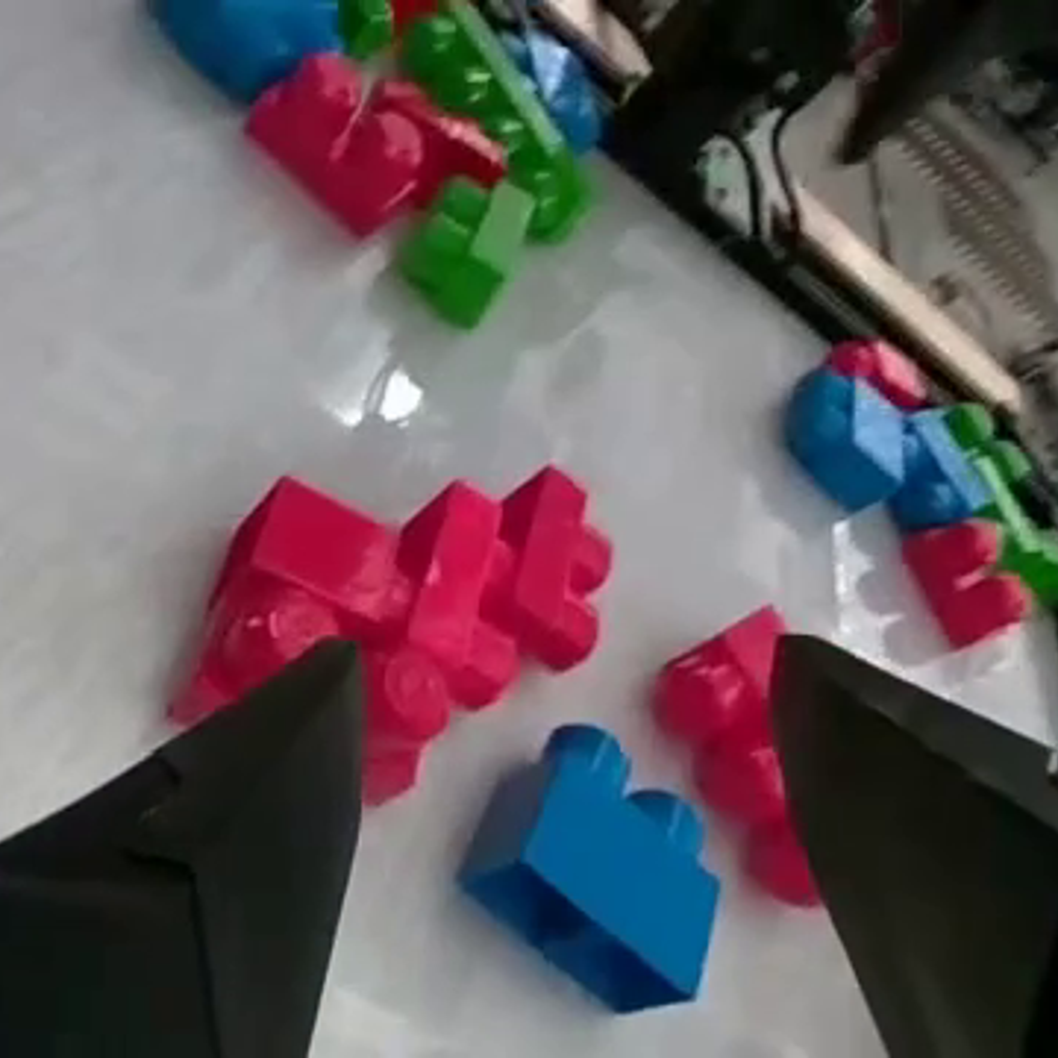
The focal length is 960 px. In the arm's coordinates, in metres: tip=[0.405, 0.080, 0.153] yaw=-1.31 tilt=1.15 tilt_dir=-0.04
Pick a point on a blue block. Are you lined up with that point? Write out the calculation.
Blue block: at (601, 853)
Where the gripper would land if lowered straight down: (137, 996)
Error right in the picture ≈ 0.105 m
Error up in the picture ≈ 0.044 m
Picture right, in the arm's axes = (cos(yaw), sin(yaw)) = (cos(-1.31), sin(-1.31)) = (0.258, -0.966)
Picture up, in the arm's axes = (-sin(yaw), cos(yaw)) = (0.966, 0.258)
Move = error right × picture right + error up × picture up = 0.105 × (0.258, -0.966) + 0.044 × (0.966, 0.258) = (0.070, -0.090) m
Goal = tip + move = (0.405, 0.080) + (0.070, -0.090) = (0.475, -0.010) m
Distance to move = √(0.070² + (-0.090)²) = 0.114 m
Lined up (within 0.02 m)? 0.114 ≥ 0.02, so no
